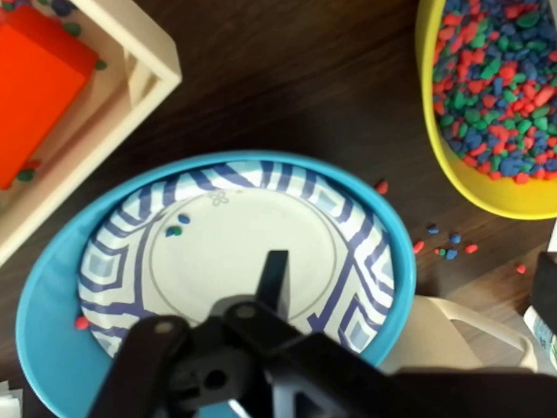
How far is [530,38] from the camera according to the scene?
212mm

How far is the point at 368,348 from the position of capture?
0.25 meters

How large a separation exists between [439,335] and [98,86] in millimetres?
243

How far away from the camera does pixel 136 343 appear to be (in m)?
0.10

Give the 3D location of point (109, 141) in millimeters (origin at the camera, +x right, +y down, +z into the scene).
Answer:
(-56, -23, 158)

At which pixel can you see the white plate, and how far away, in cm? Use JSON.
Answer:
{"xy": [240, 239], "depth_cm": 25.2}

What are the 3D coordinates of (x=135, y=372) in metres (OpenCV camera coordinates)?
(-0.029, 0.033, 0.095)

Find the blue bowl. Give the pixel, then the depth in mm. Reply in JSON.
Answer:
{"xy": [55, 327], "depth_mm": 206}

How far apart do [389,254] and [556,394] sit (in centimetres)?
13.4

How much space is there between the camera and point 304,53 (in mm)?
220

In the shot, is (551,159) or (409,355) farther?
(409,355)

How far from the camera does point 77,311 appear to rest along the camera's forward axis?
0.723 ft

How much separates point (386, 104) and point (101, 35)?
13.9 cm

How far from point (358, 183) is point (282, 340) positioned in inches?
3.99

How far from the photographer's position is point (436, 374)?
0.09m

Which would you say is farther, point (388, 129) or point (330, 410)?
point (388, 129)

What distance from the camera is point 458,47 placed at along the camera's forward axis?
0.20m

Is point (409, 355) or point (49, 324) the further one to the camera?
point (409, 355)

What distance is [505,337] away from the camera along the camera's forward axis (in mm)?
291
